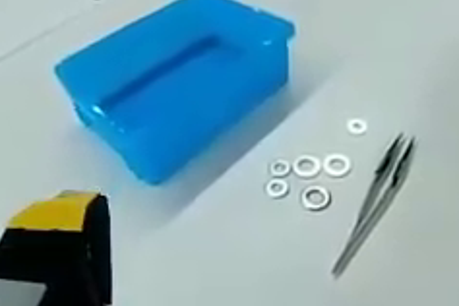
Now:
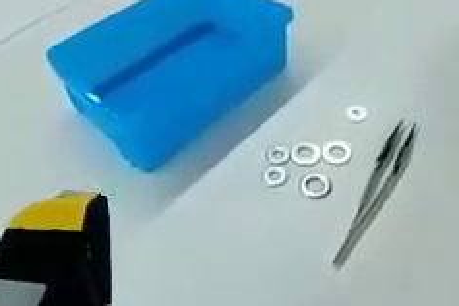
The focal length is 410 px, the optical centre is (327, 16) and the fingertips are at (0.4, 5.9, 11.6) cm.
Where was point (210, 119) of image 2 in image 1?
[214, 132]
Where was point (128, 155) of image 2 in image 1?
[134, 168]
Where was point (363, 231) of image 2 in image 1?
[362, 241]
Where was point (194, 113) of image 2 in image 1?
[198, 127]
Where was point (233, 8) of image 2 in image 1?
[236, 23]
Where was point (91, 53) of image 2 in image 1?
[98, 67]
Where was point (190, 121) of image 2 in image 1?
[195, 134]
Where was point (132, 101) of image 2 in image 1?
[138, 115]
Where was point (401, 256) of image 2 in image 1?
[400, 266]
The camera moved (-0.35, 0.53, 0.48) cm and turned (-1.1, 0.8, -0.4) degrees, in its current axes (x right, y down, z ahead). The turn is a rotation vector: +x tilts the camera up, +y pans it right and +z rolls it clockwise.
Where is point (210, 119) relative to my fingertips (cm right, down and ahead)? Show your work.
Same point in image 1: (214, 132)
Lens distortion: small
With the camera's turn undone = (214, 132) rotated by (1.1, -0.8, 0.4) degrees = (208, 123)
Parallax in y = 123 - 119 = 4 px, too small to triangulate
Depth: about 27.9 cm
Right of the camera: about -8.4 cm
Down from the camera: about 7.4 cm
Offset = (right, down, depth) - fingertips = (-8.4, 7.4, 27.9) - (0.4, 5.9, 11.6) = (-8.8, 1.5, 16.3) cm
Would the fingertips close on that exact spot? no
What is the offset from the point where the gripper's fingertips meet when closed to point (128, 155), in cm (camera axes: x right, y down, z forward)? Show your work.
Same point in image 1: (134, 168)
Lens distortion: too large to triangulate
Depth: about 23.1 cm
Right of the camera: about -12.8 cm
Down from the camera: about 9.0 cm
Offset = (right, down, depth) - fingertips = (-12.8, 9.0, 23.1) - (0.4, 5.9, 11.6) = (-13.2, 3.1, 11.5) cm
Would the fingertips close on that exact spot? no
